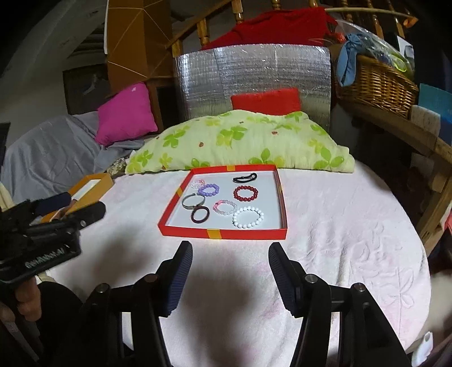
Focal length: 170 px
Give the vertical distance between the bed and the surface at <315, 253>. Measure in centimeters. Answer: Its height is 0.0 cm.
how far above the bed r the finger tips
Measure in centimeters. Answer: I'd estimate 15.7 cm.
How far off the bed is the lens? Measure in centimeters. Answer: It's 26.2 cm up.
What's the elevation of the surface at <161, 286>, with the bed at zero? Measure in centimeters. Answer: Its height is 19.0 cm.
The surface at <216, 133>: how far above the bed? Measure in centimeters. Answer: Its height is 10.9 cm.
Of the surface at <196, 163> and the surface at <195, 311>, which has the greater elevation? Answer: It's the surface at <196, 163>.
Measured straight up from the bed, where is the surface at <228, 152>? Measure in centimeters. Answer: Its height is 5.6 cm.
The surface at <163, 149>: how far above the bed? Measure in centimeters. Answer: Its height is 8.0 cm.
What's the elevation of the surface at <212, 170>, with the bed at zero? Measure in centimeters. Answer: Its height is 2.1 cm.
